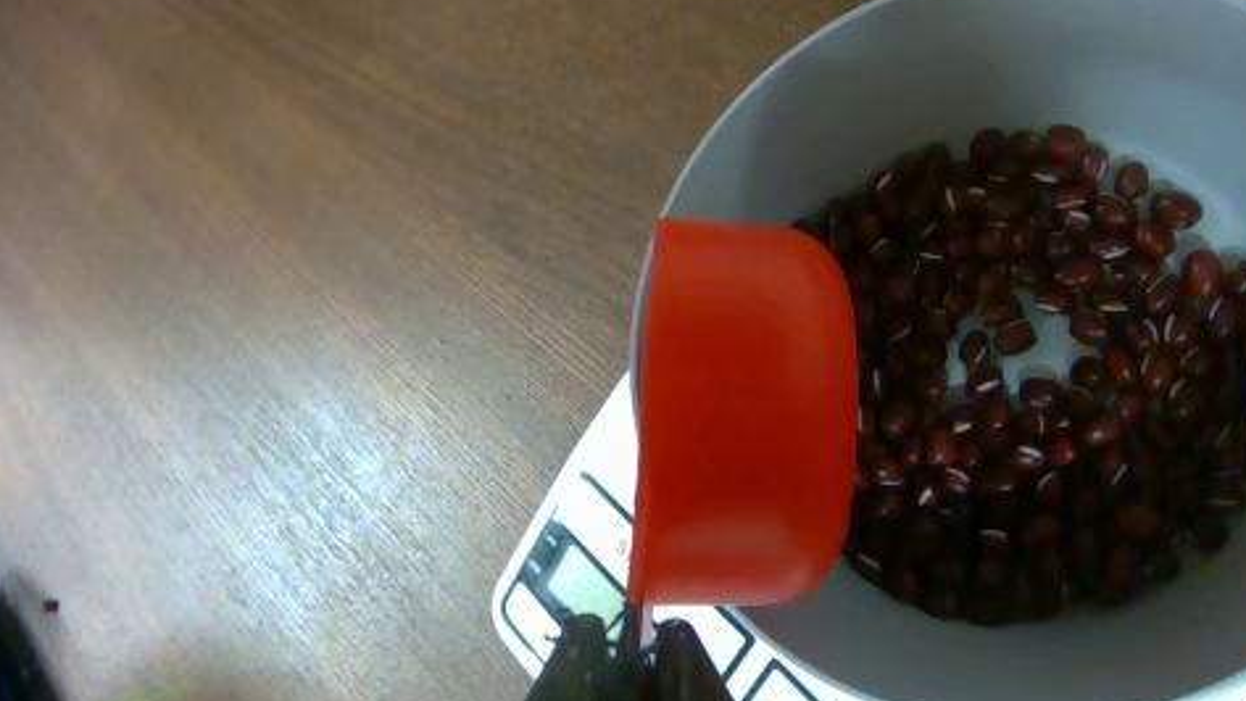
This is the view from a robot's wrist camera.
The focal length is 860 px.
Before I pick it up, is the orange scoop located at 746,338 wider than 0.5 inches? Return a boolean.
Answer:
true
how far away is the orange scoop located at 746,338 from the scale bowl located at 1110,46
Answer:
3.4 inches
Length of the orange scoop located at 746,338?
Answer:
2.0 inches
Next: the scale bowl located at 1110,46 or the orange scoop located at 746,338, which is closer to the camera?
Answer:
the orange scoop
